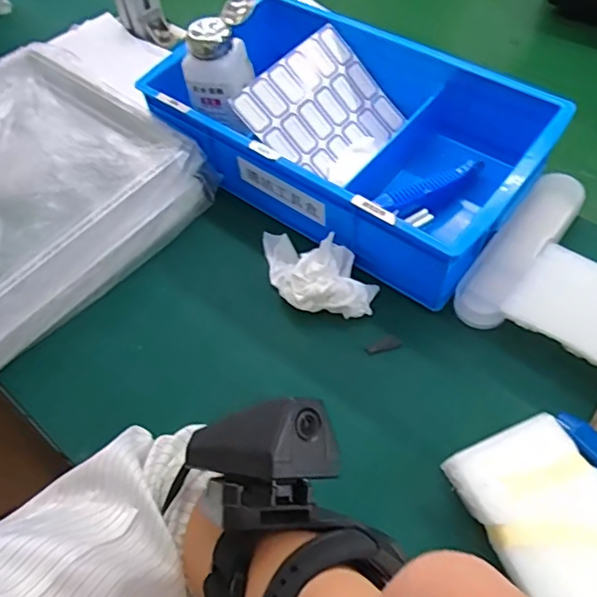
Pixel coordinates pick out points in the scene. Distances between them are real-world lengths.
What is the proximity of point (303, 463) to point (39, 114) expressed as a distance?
0.56m

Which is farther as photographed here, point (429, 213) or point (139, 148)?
point (139, 148)

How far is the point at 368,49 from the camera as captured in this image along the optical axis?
0.58 metres

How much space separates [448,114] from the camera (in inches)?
21.24

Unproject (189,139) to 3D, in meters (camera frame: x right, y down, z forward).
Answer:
(-0.105, -0.153, 0.527)

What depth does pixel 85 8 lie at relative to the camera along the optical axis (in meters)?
1.04

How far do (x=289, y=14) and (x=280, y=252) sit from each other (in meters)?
0.29

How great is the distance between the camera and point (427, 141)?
21.25 inches

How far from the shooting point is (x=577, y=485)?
0.35 meters

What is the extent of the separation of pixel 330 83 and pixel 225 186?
0.15 meters

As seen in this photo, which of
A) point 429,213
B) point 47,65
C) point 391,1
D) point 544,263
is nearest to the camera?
point 544,263

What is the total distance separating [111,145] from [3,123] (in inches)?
5.86

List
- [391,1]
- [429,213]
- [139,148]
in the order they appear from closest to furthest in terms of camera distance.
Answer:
[429,213], [139,148], [391,1]

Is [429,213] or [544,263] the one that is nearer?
[544,263]

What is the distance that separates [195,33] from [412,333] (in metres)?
0.32

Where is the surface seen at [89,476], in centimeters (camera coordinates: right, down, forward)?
(-11.6, 9.8, 30.5)

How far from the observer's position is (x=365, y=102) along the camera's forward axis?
568mm

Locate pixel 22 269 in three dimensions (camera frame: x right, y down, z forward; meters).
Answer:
(-0.231, -0.024, 0.461)

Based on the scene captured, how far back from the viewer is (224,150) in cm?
52.1

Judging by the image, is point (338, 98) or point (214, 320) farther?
point (338, 98)

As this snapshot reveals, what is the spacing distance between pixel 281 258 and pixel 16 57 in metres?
0.42

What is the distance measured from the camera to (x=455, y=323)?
460 millimetres

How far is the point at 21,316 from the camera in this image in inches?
18.34
